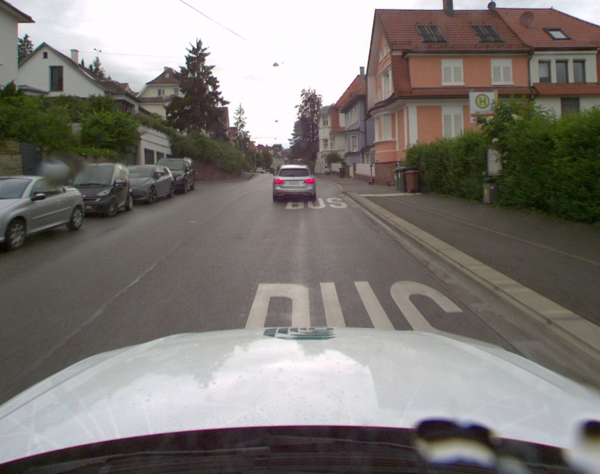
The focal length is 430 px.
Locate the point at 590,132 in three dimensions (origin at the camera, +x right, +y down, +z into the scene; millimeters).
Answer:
(5506, -1955, 8046)

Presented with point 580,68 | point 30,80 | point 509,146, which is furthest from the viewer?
point 30,80

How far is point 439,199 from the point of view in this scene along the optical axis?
1458 centimetres

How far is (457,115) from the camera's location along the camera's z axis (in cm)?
2704

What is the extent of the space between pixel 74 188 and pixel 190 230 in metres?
3.20

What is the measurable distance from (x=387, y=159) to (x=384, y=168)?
15.7 ft

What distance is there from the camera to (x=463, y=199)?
1437 cm

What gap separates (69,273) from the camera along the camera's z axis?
634 centimetres

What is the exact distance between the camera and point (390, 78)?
30.2 meters

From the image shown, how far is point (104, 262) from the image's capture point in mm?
6994

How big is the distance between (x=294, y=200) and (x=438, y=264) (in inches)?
439

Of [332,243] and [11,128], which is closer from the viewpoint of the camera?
[332,243]

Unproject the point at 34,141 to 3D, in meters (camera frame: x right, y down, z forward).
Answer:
(-11.06, -3.91, 17.36)

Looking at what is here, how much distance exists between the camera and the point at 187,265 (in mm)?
6723

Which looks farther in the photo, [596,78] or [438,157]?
[596,78]

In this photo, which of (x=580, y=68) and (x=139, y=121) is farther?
(x=580, y=68)

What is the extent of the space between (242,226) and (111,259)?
3.94 metres

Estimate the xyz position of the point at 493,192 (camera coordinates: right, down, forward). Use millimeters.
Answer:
(5497, -1282, 12264)

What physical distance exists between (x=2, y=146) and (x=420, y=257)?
14936mm

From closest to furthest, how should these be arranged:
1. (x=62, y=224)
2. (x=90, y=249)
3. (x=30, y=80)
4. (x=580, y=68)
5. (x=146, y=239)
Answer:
(x=90, y=249), (x=146, y=239), (x=62, y=224), (x=580, y=68), (x=30, y=80)

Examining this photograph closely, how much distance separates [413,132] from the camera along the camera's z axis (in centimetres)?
2740

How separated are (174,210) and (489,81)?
22.9 meters

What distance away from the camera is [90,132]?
23711mm
